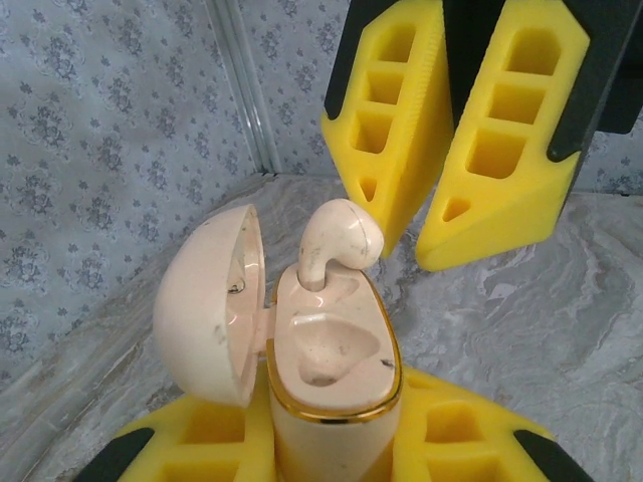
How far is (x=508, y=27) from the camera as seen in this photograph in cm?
8.0

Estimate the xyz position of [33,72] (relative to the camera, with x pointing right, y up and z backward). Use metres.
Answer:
(-0.340, 0.200, -0.464)

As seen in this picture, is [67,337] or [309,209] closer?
[67,337]

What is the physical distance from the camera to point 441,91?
0.09 meters

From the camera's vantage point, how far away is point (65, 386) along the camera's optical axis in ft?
1.43

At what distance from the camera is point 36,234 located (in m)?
0.48

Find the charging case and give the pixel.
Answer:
(205,300)

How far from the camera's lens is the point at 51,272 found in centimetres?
50.1

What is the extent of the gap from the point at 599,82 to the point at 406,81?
0.117 ft

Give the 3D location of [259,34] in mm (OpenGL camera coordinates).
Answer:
(-108, 372, -706)

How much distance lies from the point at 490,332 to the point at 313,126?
0.52m

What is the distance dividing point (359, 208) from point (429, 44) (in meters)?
0.04

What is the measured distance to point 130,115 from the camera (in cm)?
58.1

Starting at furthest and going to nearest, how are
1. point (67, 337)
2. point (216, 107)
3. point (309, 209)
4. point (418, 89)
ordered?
point (216, 107) → point (309, 209) → point (67, 337) → point (418, 89)

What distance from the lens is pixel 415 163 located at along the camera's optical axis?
0.293ft

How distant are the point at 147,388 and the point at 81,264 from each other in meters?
0.22

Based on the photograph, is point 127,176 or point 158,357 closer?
point 158,357

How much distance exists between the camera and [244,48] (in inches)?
28.67
